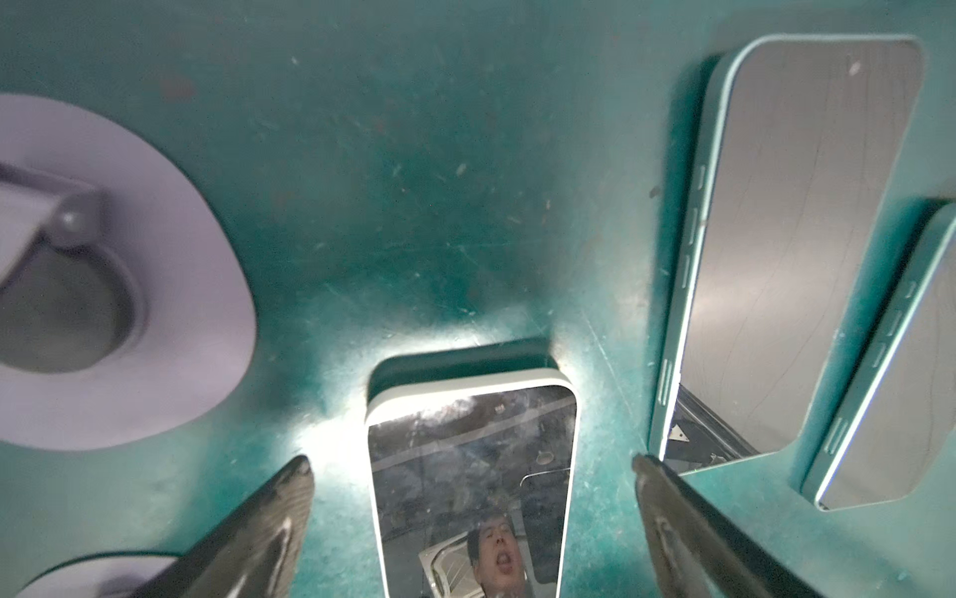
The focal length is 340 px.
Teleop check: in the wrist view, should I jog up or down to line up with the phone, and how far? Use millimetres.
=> down 27
